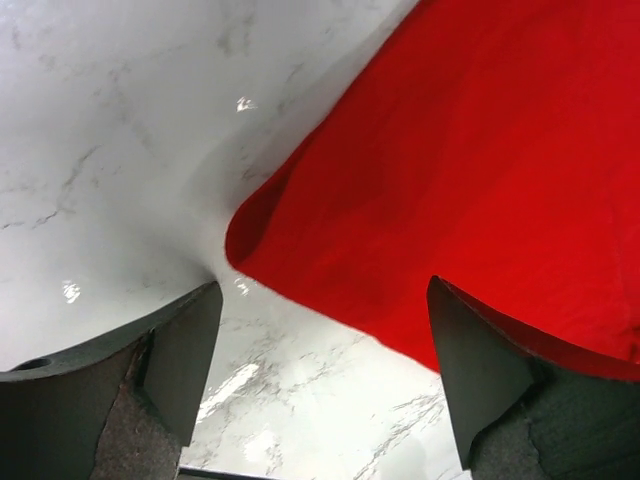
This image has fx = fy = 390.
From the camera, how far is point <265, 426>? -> 22.3 cm
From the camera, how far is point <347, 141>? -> 13.3 cm
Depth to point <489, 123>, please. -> 15.2 cm
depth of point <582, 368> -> 6.8 cm
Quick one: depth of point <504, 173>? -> 17.2 cm
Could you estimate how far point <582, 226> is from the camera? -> 21.9 cm
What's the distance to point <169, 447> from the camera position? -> 10.1 cm
